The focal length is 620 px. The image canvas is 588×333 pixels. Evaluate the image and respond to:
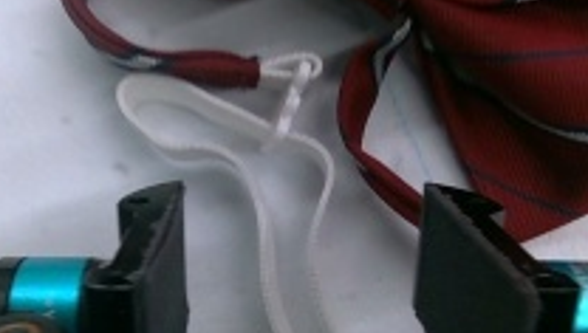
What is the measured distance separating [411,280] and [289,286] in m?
0.03

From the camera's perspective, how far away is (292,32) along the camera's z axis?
141mm

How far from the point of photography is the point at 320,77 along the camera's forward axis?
0.458 ft

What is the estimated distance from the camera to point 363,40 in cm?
14.2

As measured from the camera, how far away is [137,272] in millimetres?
72

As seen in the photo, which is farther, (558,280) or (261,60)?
(261,60)

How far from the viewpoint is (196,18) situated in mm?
141

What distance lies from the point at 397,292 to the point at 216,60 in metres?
0.06

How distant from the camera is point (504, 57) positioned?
11.5 cm

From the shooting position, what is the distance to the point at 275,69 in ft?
0.45

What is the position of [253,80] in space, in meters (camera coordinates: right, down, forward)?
(-0.009, -0.018, 0.132)

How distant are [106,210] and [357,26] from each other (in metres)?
0.07

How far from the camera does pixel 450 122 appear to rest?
0.13 m

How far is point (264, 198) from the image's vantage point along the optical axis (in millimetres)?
132

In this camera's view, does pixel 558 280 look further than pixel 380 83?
No

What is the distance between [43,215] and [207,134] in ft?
0.13

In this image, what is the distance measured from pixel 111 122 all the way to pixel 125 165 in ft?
0.03

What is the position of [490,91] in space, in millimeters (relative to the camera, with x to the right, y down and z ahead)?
(38, -14, 124)

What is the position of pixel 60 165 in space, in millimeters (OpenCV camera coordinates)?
(-51, 0, 131)

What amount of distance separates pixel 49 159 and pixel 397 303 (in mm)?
81

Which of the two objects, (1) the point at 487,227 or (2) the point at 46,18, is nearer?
(1) the point at 487,227
